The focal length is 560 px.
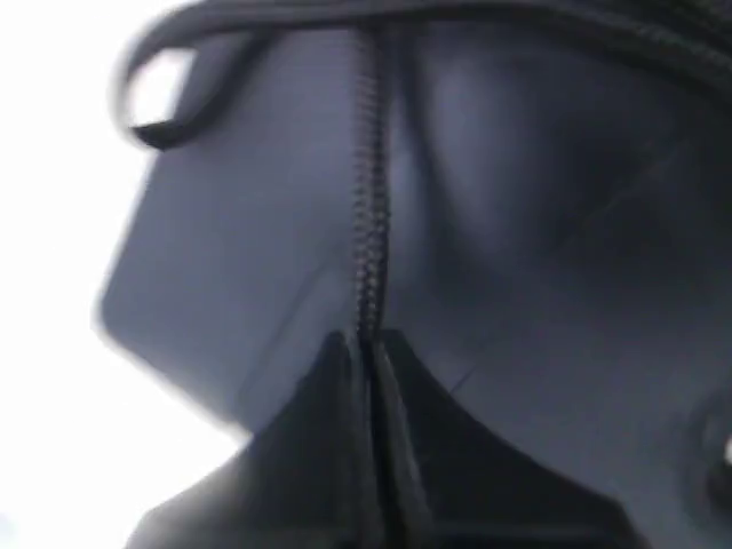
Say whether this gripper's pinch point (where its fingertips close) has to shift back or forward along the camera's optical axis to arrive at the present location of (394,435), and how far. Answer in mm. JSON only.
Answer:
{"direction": "back", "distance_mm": 44}

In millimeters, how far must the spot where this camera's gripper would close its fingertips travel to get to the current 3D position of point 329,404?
37

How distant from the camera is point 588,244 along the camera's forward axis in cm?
13.7

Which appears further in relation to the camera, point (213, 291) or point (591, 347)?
point (213, 291)

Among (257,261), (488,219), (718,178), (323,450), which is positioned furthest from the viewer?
(257,261)

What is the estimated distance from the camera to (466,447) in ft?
0.23

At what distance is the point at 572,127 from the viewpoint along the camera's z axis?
0.13 m

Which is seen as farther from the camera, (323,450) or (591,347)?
(591,347)

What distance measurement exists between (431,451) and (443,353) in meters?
0.09

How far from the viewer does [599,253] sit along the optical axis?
13.7 centimetres

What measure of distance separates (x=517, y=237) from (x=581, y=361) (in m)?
0.04

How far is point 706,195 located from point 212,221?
129 millimetres

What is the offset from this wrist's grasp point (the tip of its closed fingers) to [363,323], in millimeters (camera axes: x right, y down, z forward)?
(-2, -11, 41)

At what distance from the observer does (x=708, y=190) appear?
12.5 centimetres

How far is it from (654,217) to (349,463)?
9.8 cm

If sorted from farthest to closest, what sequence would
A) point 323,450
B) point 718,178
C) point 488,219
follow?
1. point 488,219
2. point 718,178
3. point 323,450

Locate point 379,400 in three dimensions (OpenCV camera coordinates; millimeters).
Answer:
(3, 25, 92)

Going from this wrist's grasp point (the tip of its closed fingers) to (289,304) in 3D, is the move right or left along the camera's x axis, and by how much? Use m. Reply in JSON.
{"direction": "left", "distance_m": 0.024}

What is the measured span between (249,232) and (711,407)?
12.9cm

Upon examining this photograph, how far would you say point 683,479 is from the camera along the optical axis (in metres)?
0.15

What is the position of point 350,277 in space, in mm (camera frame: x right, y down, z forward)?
(-4, 8, 159)

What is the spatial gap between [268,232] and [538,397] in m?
0.09

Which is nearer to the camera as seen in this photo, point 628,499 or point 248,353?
point 628,499

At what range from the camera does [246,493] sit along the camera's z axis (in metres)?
0.06

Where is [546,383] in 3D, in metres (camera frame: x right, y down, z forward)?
(0.049, 0.036, 0.151)

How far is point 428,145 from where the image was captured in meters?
0.14

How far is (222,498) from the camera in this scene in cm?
5.9
